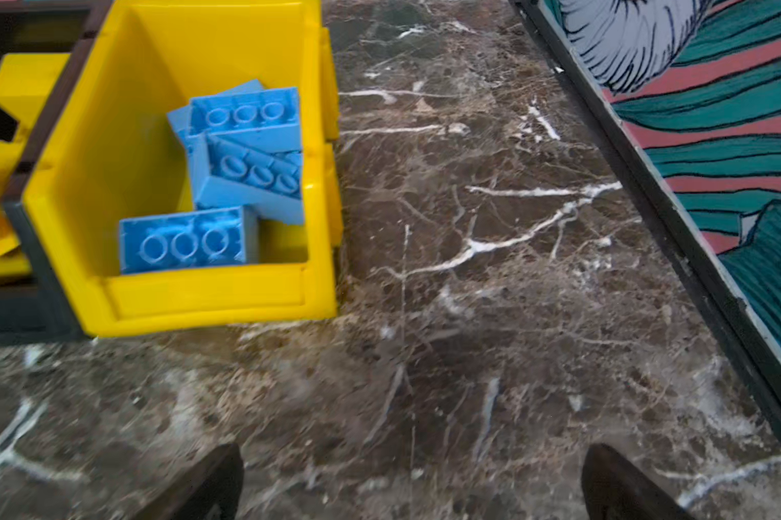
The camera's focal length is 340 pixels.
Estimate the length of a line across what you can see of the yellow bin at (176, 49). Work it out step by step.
Real size ≈ 12.6 cm
Opposite edges: (34, 169), (332, 158)
Size in the image = √((332 - 34)² + (169 - 158)²) = 298 px
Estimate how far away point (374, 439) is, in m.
0.179
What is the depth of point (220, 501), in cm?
8.2
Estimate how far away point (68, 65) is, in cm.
17.7
